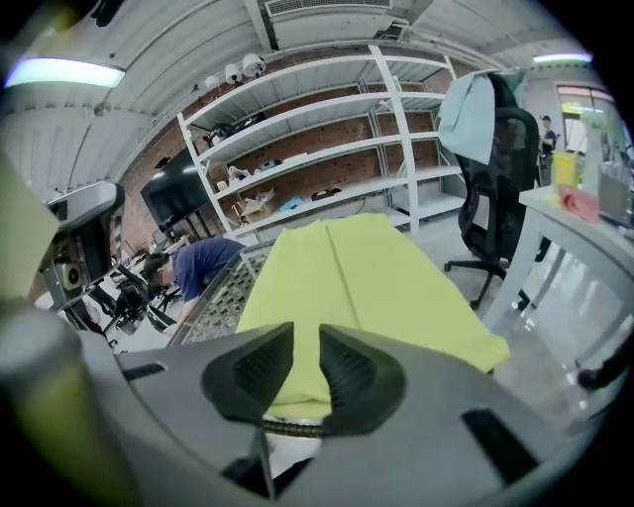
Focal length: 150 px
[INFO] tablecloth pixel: column 366, row 273
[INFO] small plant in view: NO
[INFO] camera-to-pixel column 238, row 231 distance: 1.503 metres
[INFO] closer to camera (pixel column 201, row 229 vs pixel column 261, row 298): pixel column 261, row 298
